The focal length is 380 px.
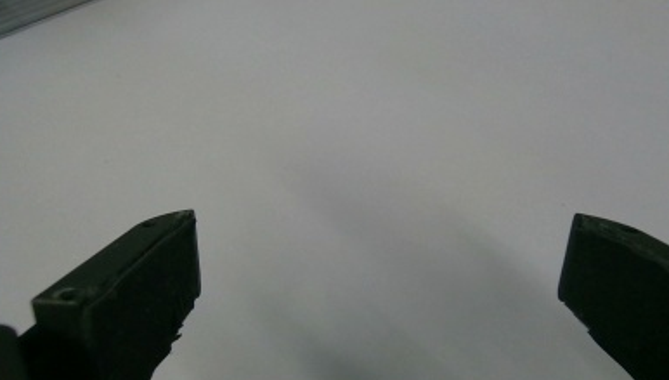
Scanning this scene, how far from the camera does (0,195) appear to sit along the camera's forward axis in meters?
0.184

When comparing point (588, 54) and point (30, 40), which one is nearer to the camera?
point (588, 54)

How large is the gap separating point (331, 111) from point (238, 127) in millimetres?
52

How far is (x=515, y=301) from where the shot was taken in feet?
0.470

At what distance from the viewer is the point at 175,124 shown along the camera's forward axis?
21.1 centimetres

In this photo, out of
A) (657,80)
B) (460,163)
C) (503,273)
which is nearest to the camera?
(503,273)

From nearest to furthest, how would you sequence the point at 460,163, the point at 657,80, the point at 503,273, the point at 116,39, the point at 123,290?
the point at 123,290, the point at 503,273, the point at 460,163, the point at 657,80, the point at 116,39

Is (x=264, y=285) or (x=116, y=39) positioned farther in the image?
(x=116, y=39)

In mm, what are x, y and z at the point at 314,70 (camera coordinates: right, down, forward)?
(-12, -74, 235)

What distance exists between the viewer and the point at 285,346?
0.137 meters

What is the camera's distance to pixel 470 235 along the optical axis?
162mm

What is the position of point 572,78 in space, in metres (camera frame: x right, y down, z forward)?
(0.142, -0.066, 0.222)

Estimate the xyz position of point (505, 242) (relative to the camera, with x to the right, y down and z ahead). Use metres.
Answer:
(0.073, 0.022, 0.159)

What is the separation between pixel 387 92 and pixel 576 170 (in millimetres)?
107

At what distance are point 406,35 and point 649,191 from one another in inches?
6.56

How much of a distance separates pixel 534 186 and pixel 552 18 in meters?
0.159

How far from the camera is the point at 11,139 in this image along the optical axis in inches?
8.13

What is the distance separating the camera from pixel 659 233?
0.157 m

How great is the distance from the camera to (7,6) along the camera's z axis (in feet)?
0.947

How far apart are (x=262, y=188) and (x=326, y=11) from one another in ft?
0.540

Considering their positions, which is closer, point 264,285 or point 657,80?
point 264,285

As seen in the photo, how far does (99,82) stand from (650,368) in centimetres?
28.2

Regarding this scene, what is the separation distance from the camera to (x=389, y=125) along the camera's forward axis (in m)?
0.204
